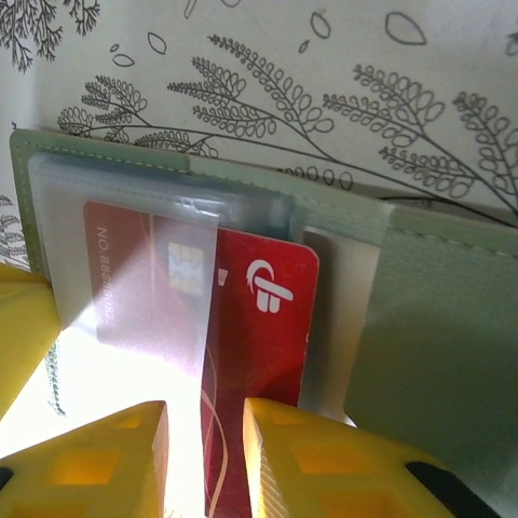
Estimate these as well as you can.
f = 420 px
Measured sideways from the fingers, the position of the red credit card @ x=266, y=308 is 1.1cm right.
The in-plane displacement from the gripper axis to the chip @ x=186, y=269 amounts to 0.4cm left and 3.3cm up.
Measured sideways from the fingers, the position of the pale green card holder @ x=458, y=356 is 4.0cm right.
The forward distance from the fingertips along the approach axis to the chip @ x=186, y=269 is 0.9cm.
